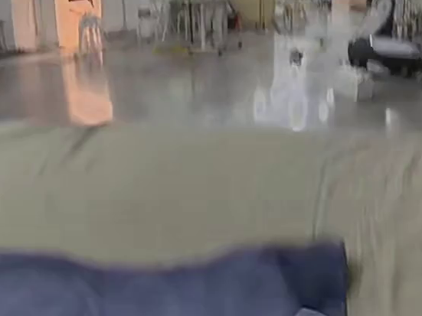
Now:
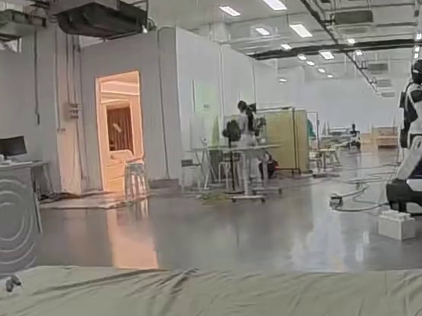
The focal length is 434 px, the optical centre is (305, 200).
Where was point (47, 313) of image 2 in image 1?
out of view
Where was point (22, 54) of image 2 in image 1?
out of view
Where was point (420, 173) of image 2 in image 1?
[386, 33]
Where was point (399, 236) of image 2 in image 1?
[355, 96]
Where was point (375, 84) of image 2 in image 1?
out of view
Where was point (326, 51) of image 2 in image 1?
out of view
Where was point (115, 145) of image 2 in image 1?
out of view
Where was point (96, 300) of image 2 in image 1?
out of view
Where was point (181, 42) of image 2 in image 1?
out of view
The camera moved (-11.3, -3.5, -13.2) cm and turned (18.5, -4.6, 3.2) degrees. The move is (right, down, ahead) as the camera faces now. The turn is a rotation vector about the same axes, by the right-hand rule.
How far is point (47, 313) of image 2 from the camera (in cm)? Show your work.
Match in image 1: out of view, so can't triangulate
Depth by eye ~ 97.3 cm
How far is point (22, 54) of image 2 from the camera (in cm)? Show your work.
Match in image 1: out of view, so can't triangulate
Depth by eye ~ 694.2 cm
